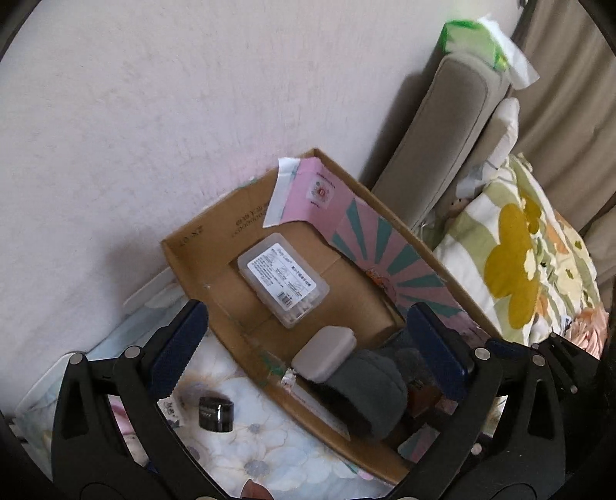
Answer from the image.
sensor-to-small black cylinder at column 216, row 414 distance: 15.1 cm
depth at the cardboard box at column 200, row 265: 19.2 cm
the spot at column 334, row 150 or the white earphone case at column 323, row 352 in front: the white earphone case at column 323, row 352
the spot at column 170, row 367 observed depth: 6.6 cm
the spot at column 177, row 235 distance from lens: 15.6 cm
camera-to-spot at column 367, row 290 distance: 25.0 cm
